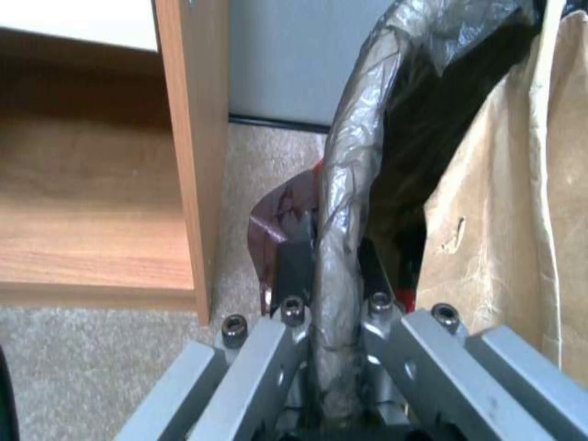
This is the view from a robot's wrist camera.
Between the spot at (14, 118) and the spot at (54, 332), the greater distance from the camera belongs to the spot at (14, 118).
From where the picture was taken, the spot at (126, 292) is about 12.6 inches away.
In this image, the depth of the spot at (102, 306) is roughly 14.1 inches.
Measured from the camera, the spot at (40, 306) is 13.7 inches away.
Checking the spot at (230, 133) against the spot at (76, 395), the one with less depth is the spot at (76, 395).
